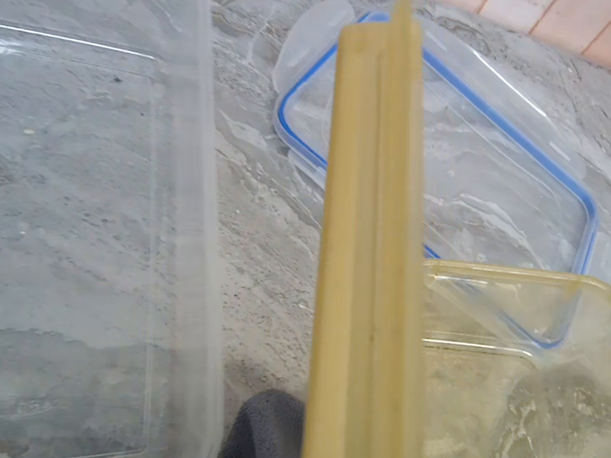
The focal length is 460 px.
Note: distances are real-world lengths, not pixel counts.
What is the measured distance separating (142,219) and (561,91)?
37.7cm

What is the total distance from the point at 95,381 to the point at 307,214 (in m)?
0.138

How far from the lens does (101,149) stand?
249 mm

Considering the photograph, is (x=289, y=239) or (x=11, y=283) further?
(x=289, y=239)

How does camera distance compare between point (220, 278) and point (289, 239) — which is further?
point (289, 239)

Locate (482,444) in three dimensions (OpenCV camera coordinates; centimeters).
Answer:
(10.0, 11.5, 24.3)

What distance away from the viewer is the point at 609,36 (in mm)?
483

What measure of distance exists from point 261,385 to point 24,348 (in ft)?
0.341

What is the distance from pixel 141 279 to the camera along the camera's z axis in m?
0.224

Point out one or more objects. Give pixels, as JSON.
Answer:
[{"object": "flat amber lid", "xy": [362, 294]}]

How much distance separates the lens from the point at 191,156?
0.264m

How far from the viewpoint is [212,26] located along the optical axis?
312 millimetres

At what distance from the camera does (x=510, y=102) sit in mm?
381

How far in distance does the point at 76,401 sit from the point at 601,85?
1.638 ft

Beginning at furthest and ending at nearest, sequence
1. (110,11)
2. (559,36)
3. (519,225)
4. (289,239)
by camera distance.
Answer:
(559,36) → (519,225) → (110,11) → (289,239)

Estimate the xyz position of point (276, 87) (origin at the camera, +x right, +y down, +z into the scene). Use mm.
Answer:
(-18, -82, 303)

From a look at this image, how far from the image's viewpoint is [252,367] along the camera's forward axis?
222mm

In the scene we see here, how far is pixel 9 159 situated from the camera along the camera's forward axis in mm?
231
